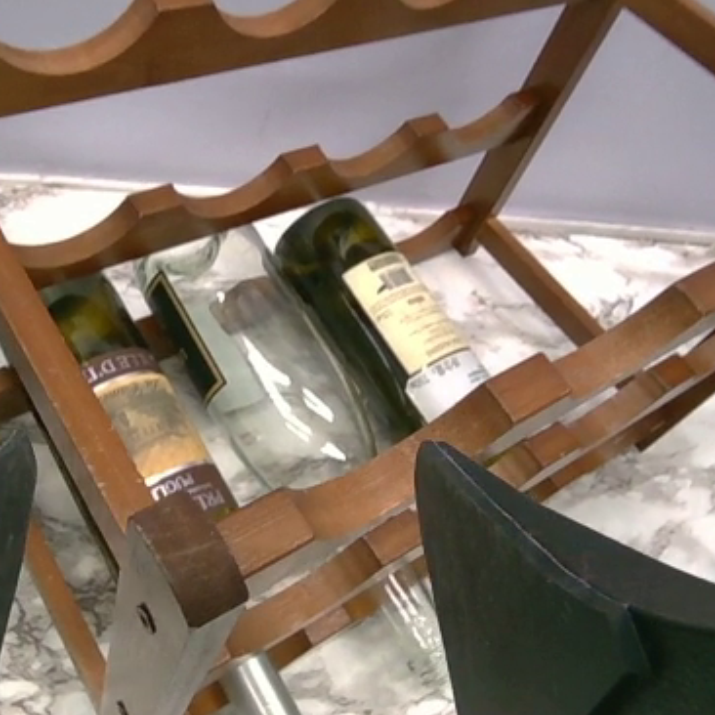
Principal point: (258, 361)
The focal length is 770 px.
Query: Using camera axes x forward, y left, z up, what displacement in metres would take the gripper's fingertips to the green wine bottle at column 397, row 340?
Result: (0.316, -0.091, 0.031)
